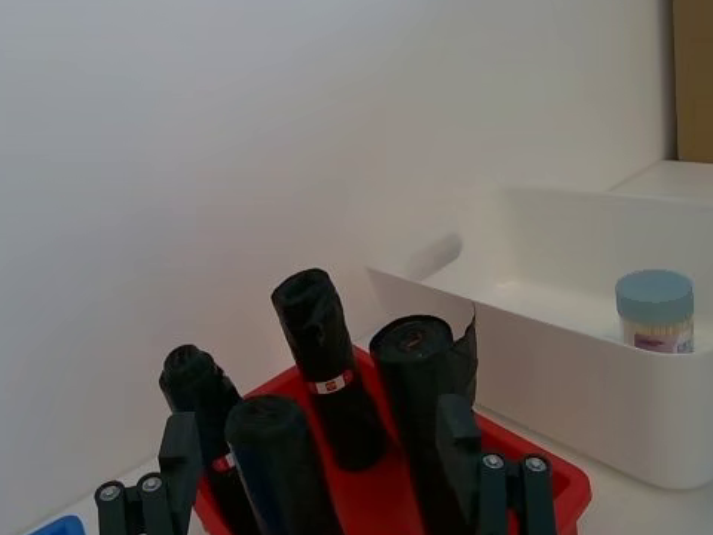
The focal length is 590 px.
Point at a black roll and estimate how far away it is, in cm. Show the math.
Position in the image: (306, 302)
Endpoints: (304, 381), (355, 361)
Size in the image = sqrt((355 - 304)**2 + (381 - 361)**2) = 55 px
True size ~ 3.9 cm
Depth = focal length * true size / size in the image = 590 * 3.9 / 55 = 41.8 cm
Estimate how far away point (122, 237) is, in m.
0.493
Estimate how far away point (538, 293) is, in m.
0.600
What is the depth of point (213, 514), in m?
0.365
